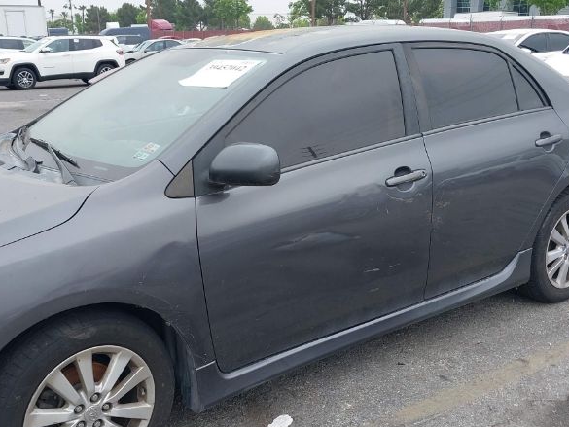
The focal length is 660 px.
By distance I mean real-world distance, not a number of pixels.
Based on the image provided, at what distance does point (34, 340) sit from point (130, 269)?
39cm

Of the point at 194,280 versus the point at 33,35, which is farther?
the point at 33,35

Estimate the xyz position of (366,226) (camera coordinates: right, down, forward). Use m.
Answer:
(0.35, 0.06, 2.89)

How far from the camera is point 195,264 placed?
7.99 ft

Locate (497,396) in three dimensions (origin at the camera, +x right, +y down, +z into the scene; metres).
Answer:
(0.99, 0.85, 3.10)

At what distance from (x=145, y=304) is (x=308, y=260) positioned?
729mm

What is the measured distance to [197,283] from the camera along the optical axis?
244 cm

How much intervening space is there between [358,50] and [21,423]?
83.3 inches

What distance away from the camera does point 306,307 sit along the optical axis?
2.78 m

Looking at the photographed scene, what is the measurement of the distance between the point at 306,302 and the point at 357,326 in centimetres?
38

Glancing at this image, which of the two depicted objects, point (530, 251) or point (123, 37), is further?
point (123, 37)

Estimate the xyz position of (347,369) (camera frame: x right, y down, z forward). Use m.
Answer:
(0.32, 0.79, 3.35)

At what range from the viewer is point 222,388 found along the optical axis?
2.62m

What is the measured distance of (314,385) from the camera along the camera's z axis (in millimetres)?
3184

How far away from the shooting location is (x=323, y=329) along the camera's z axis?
2.90 m

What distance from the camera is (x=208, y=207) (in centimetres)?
249

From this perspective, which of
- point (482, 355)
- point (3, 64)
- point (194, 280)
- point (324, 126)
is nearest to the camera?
point (194, 280)

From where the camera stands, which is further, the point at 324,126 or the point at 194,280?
the point at 324,126

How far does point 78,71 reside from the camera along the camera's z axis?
2169cm

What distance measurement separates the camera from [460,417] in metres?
2.94

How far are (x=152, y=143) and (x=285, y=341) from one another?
99 centimetres

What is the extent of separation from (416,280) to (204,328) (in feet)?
3.78

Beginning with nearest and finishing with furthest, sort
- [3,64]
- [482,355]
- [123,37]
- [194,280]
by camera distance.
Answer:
[194,280] < [482,355] < [3,64] < [123,37]
